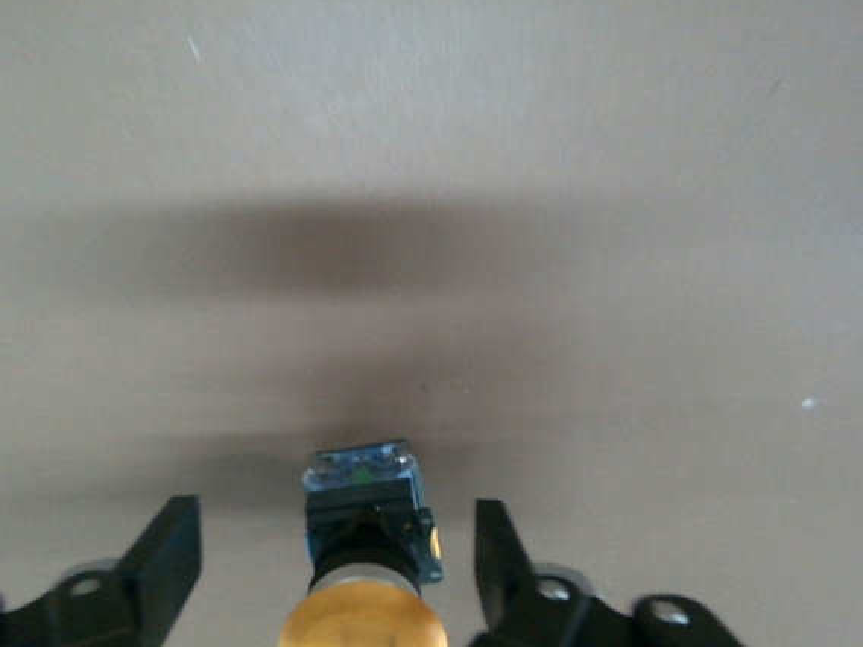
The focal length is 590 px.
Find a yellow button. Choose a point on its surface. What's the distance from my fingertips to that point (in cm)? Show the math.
Where the fingertips would meet: at (341, 524), depth ≈ 16.4 cm
Yellow button: at (359, 612), depth ≈ 12.3 cm
Ahead = object depth - fingertip depth = 12.3 - 16.4 = -4.1 cm
Right of the fingertips ≈ 0.6 cm
Down from the fingertips ≈ 0.4 cm
Total distance = sqrt(ahead^2 + right^2 + down^2) = sqrt((-4.1)^2 + 0.6^2 + 0.4^2) = 4.2 cm
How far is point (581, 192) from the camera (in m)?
0.18
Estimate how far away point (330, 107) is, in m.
0.17
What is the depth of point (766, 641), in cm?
22.2
